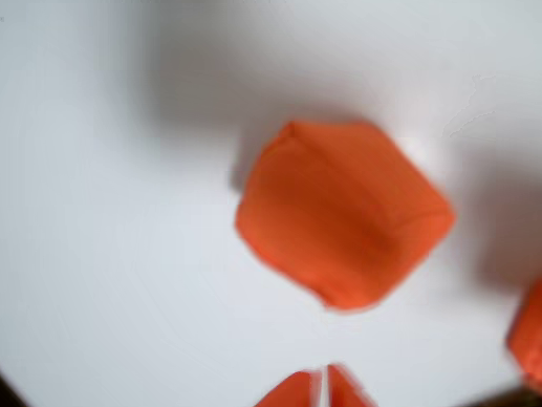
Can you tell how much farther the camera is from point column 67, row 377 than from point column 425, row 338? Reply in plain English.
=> The difference in camera distance, point column 67, row 377 minus point column 425, row 338, is 6.0 cm.
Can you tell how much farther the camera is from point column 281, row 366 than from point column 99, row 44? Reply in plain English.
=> The difference in camera distance, point column 281, row 366 minus point column 99, row 44, is 5.1 cm.
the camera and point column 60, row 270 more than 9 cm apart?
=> Yes
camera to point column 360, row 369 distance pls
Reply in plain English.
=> In camera coordinates, point column 360, row 369 has a depth of 21.6 cm.
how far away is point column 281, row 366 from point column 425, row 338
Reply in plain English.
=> Straight-line distance, point column 425, row 338 to point column 281, row 366: 8.7 cm.
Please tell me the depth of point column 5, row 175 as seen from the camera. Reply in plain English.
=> Seen from the camera, point column 5, row 175 lies at a depth of 20.4 cm.
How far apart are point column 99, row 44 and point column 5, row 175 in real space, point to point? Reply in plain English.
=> The distance from point column 99, row 44 to point column 5, row 175 is 9.1 cm.
